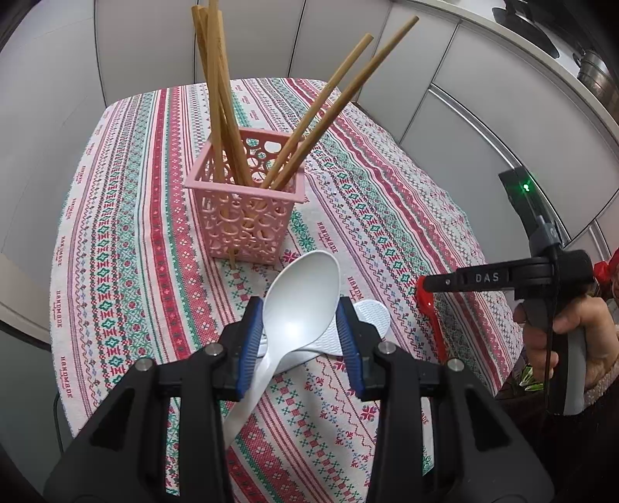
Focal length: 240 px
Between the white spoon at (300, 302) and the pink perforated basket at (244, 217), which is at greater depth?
pink perforated basket
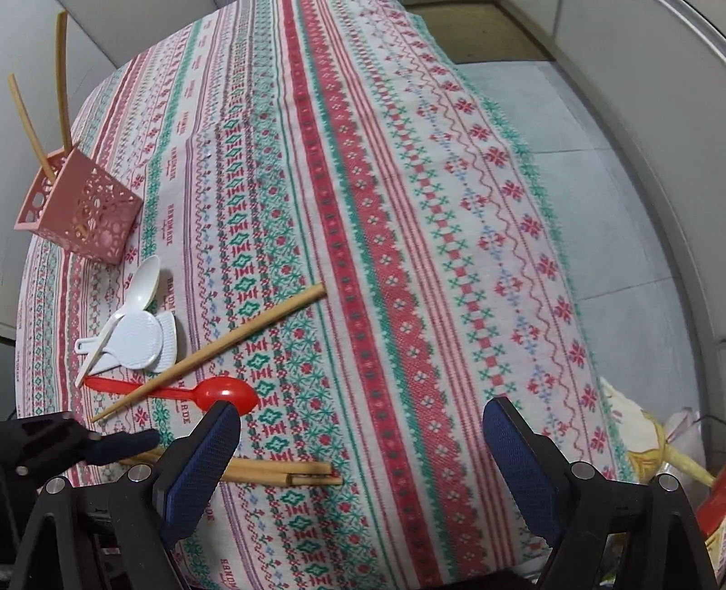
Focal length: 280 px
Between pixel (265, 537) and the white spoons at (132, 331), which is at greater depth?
white spoons at (132, 331)
